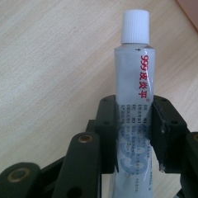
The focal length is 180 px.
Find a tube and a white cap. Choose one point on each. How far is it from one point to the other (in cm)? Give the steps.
Tube: pixel (135, 87), depth ≈ 9.4 cm
White cap: pixel (135, 25), depth ≈ 9.1 cm
Difference across the image ≈ 3.2 cm
Depth difference = 9.4 - 9.1 = 0.3 cm
Distance = √(difference across the image² + depth difference²) = √(3.2² + 0.3²) = 3.2 cm
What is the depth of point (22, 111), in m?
0.13
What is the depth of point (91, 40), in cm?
14.0
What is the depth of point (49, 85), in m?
0.14
